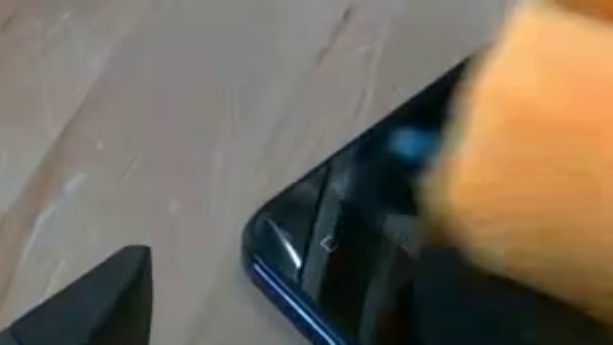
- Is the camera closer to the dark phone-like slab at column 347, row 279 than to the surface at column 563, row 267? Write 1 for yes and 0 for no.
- 0
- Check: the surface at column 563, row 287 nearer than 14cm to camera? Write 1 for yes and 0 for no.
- 1
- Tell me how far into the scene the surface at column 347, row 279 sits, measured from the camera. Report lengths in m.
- The surface at column 347, row 279 sits about 0.134m away.
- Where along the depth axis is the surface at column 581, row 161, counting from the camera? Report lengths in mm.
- 97mm, roughly.
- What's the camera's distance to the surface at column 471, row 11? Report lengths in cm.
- Roughly 19.2cm.
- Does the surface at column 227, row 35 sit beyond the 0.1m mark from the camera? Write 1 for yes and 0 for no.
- 1
